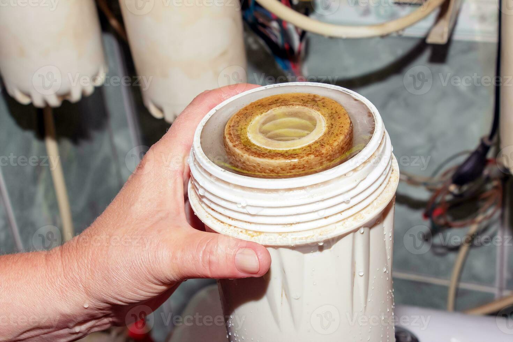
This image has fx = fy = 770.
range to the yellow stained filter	390 millimeters
